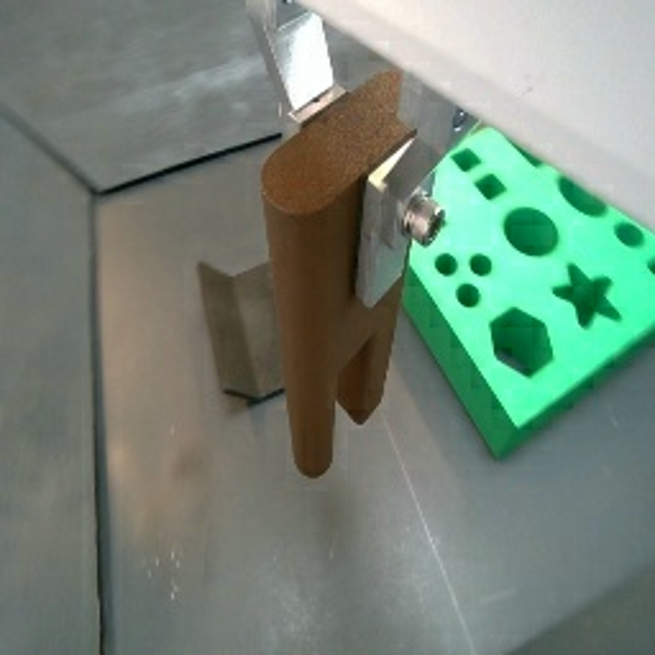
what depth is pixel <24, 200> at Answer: approximately 17.0 in
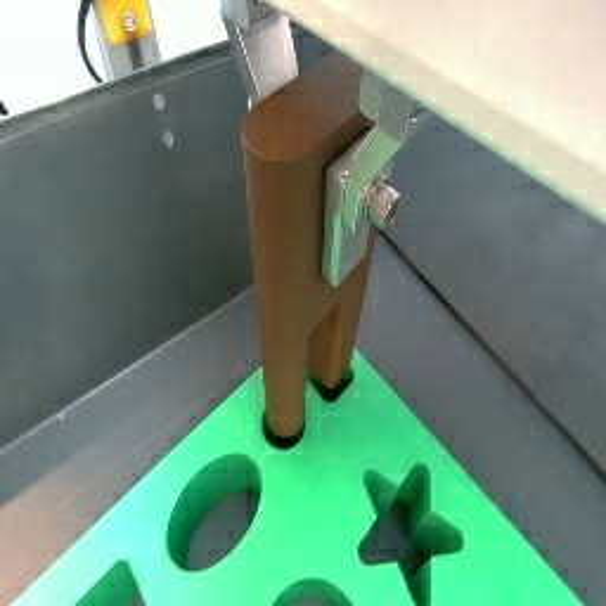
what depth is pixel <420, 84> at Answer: approximately 2.8 in
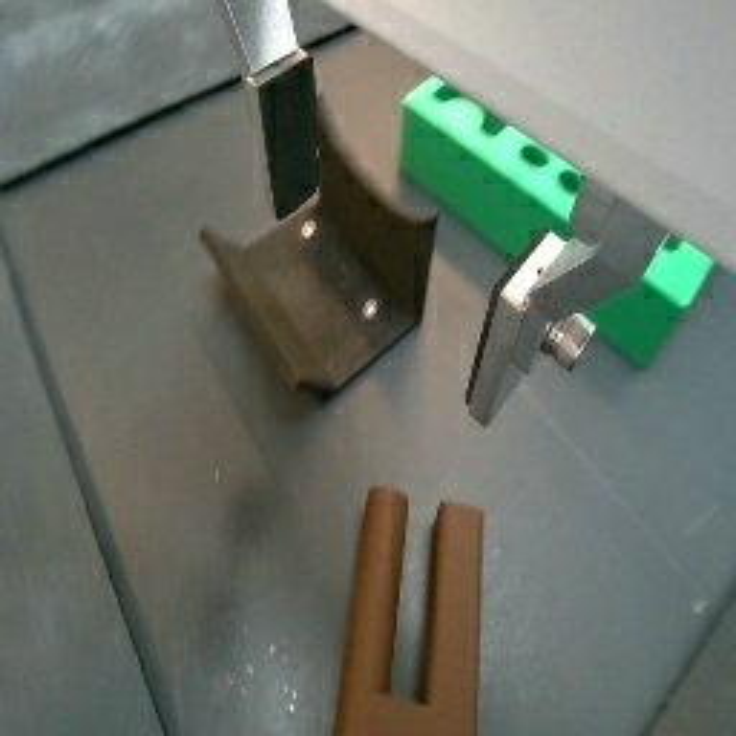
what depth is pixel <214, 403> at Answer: approximately 11.4 in
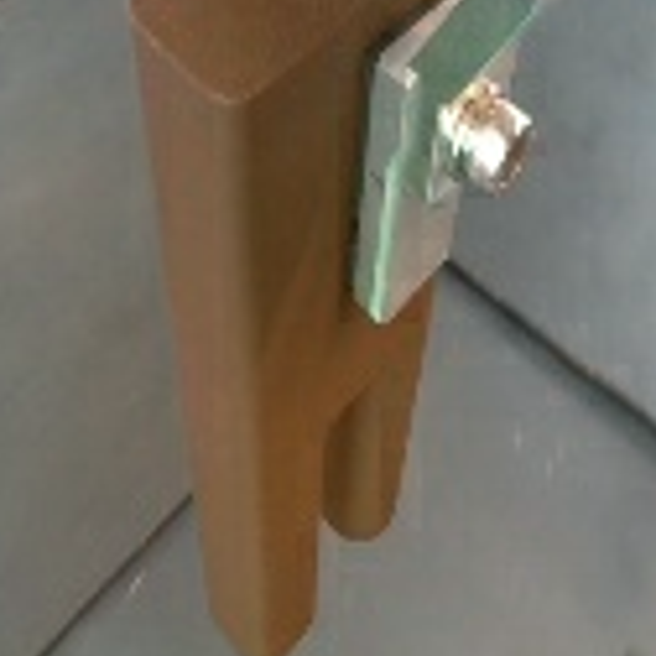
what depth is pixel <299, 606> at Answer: approximately 8.4 in
